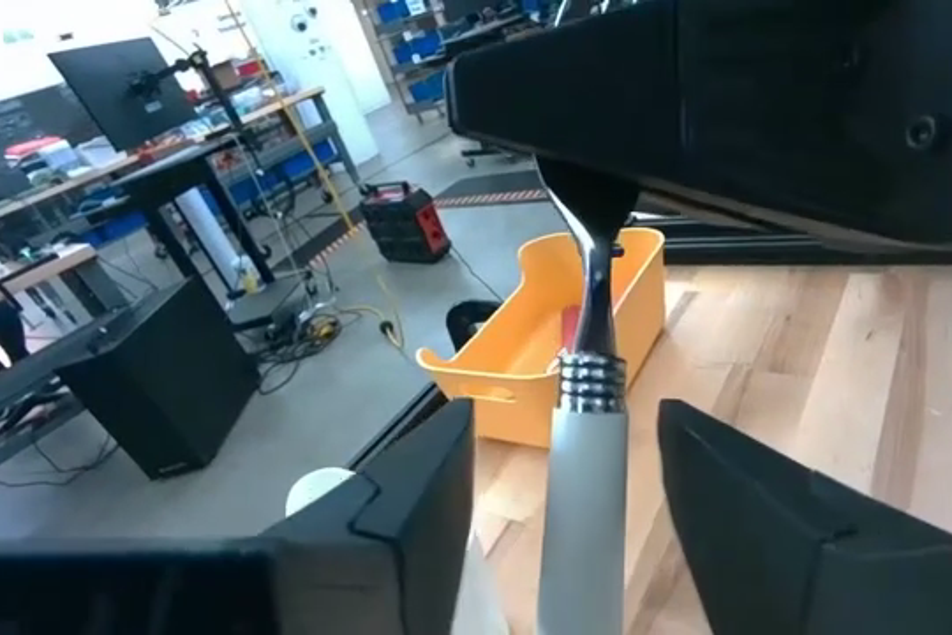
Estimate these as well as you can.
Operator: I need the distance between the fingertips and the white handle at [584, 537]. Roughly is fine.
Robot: Roughly 2 cm
